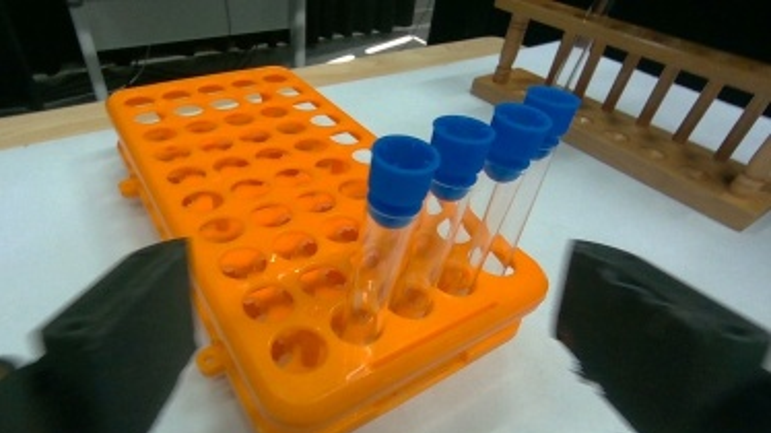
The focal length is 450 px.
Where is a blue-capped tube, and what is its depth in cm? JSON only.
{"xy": [520, 122], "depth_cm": 13.3}
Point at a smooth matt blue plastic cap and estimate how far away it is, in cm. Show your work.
Location: (405, 159)
Endpoints: (398, 226), (407, 136)
Span in the image = √((407 − 398)² + (226 − 136)²) = 90 px
Physical span ≈ 2.3 cm
Depth = focal length × physical span ÷ span in the image = 450 × 2.3 ÷ 90 = 11.5 cm
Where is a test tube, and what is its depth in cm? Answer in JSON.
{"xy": [462, 137], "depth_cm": 12.2}
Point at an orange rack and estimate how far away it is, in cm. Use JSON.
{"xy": [244, 149], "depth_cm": 23.5}
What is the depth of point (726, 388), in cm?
6.1
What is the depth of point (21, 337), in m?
0.199
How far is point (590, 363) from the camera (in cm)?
8.5
